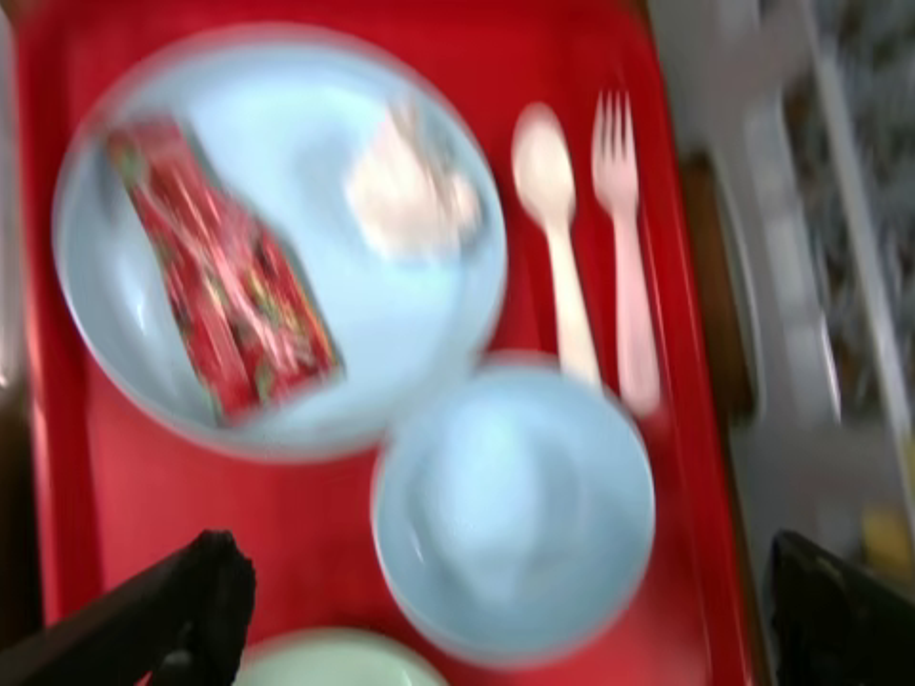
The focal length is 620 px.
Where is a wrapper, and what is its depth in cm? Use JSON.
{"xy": [254, 334], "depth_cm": 26.8}
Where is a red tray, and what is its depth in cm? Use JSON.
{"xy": [136, 488], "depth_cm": 25.9}
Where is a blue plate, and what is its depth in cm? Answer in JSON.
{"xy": [281, 92], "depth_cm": 28.3}
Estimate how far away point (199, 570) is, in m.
0.081
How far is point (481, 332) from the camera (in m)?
0.282
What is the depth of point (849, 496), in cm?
26.6
